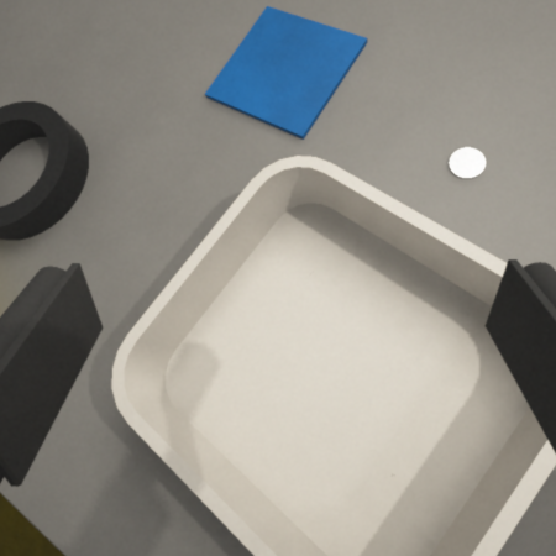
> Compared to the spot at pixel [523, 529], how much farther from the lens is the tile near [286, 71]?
around 101 millimetres
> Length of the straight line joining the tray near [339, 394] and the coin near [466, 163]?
around 164 millimetres
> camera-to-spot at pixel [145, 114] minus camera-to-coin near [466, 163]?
around 71 millimetres
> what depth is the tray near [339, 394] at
around 242 millimetres
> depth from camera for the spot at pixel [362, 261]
around 260 millimetres
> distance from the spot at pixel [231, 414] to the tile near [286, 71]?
around 245 millimetres
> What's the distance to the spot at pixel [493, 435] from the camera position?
around 219 millimetres
